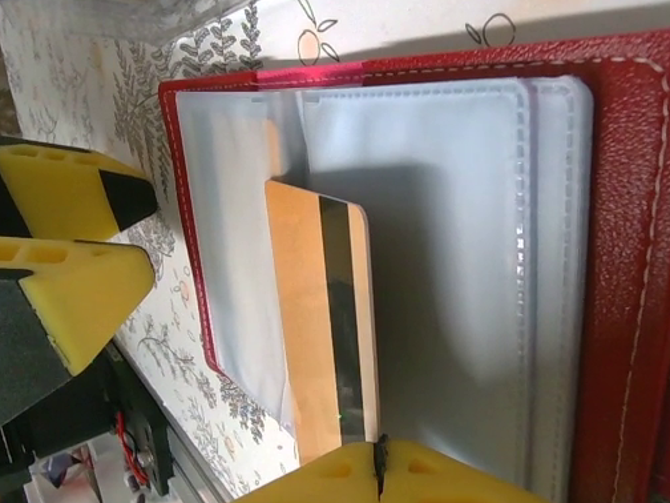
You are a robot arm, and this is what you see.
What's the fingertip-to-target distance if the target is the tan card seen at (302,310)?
35 millimetres.
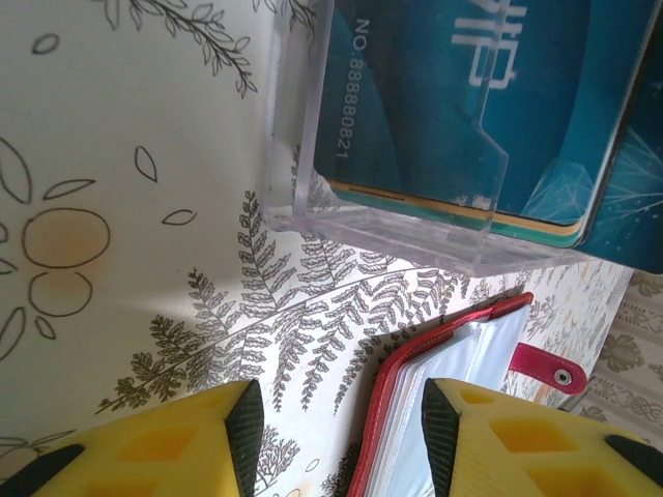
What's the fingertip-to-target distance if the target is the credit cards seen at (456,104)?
67 millimetres.
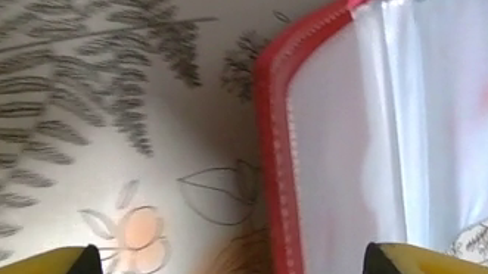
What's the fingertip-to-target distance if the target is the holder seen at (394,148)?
93 millimetres.
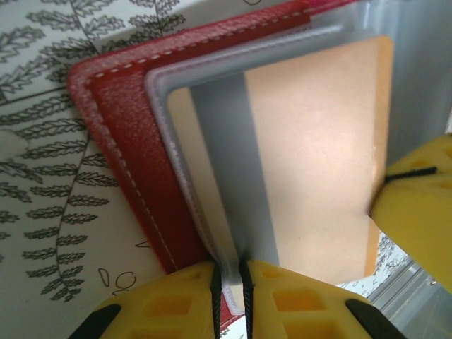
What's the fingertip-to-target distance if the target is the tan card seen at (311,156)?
47 millimetres.
